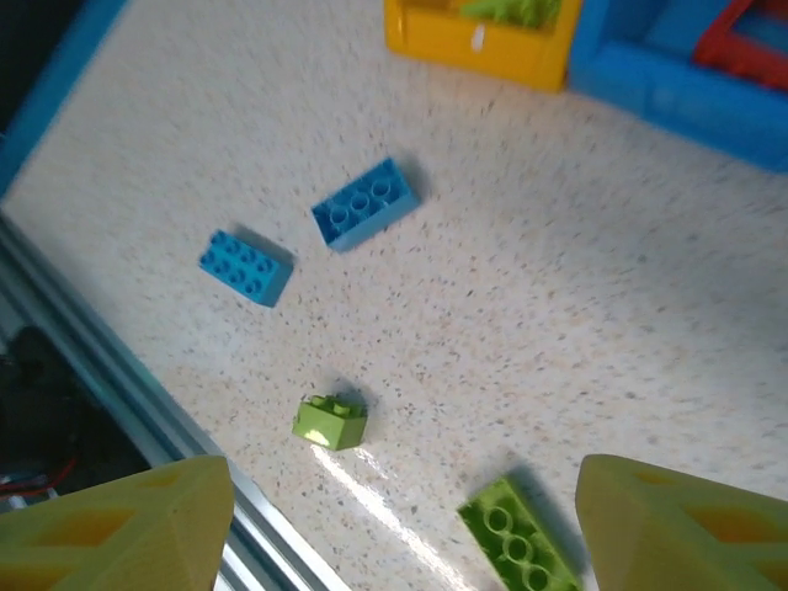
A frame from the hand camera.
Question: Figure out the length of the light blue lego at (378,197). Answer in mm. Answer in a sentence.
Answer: The estimate for the length of the light blue lego at (378,197) is 63 millimetres.

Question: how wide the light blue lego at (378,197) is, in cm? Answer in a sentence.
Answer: The width across the light blue lego at (378,197) works out to 3.6 centimetres.

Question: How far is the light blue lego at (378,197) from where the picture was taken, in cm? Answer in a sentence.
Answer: The depth of the light blue lego at (378,197) is 30.3 centimetres.

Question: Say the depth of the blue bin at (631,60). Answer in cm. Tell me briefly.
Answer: The depth of the blue bin at (631,60) is 22.8 centimetres.

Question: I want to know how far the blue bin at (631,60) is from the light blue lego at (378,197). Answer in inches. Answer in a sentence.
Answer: The estimated distance from the light blue lego at (378,197) to the blue bin at (631,60) is 6.0 inches.

